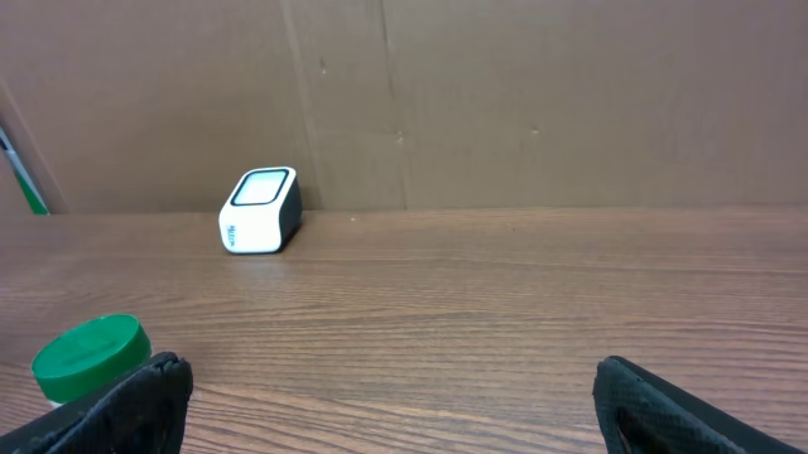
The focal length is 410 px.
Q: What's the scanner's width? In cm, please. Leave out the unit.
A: 11.7
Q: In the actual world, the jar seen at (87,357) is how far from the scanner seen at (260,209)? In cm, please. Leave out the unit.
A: 30.0
